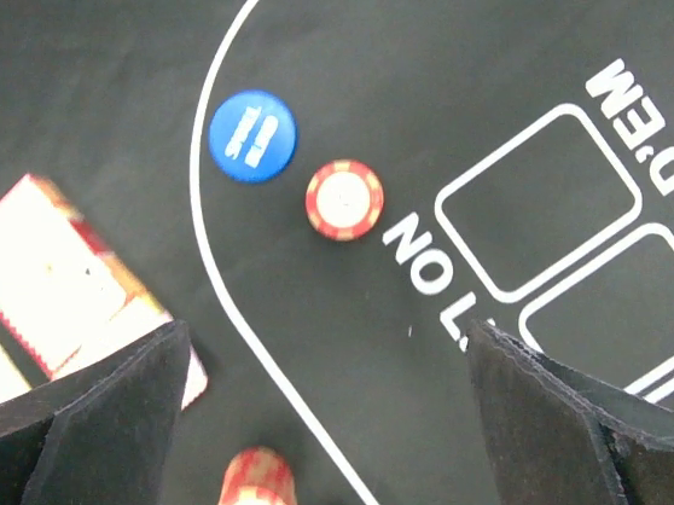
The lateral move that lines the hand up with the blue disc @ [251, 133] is 4.1cm to the left.
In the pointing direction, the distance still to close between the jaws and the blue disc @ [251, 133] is 17.0cm.
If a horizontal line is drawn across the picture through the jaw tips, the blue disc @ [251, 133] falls above it.
